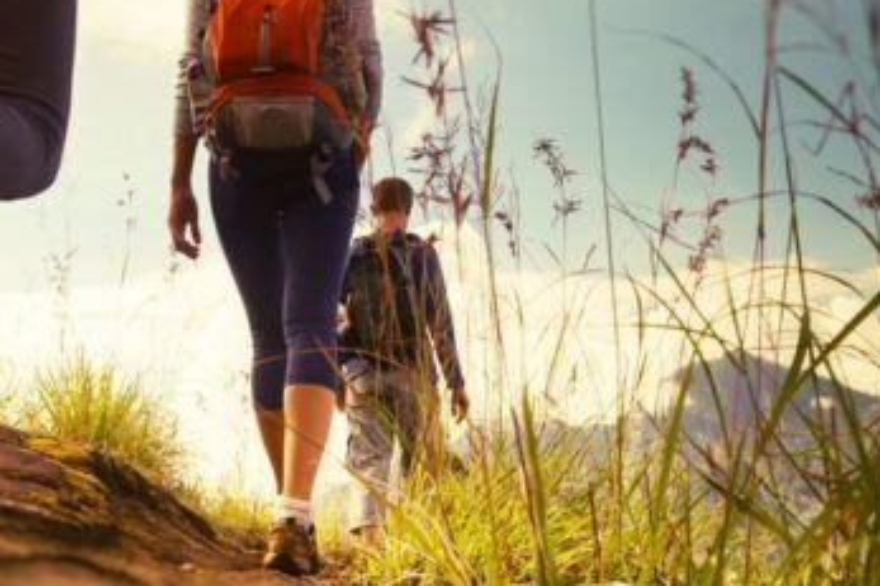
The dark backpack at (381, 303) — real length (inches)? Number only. 16.7
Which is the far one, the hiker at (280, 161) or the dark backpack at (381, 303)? dark backpack
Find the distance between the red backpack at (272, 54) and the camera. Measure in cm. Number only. 291.0
